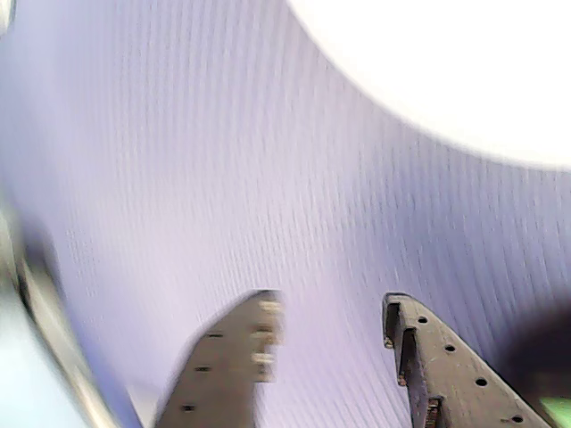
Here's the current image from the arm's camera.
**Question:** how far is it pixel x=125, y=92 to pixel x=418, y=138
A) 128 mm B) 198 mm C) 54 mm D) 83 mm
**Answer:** B)

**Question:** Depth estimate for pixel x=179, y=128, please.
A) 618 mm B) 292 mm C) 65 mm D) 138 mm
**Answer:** B)

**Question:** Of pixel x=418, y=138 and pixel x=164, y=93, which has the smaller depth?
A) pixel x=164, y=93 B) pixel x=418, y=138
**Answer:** B)

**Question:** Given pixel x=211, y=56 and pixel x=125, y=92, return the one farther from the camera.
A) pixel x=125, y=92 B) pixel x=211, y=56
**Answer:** A)

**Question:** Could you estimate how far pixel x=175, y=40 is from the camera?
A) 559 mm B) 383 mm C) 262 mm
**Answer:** C)

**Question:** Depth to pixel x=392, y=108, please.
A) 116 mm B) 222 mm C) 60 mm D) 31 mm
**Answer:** B)

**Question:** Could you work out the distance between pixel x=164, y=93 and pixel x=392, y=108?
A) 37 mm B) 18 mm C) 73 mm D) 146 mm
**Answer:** D)

